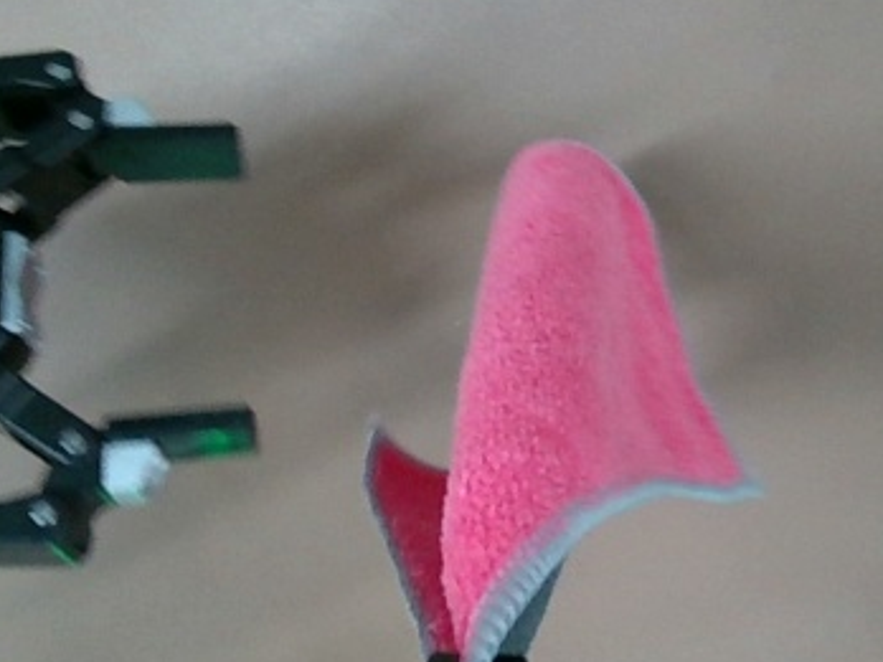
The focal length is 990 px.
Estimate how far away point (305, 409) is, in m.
0.584
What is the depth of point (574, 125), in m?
0.519
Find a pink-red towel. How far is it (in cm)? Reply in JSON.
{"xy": [582, 414], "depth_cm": 18.3}
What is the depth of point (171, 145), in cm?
34.3
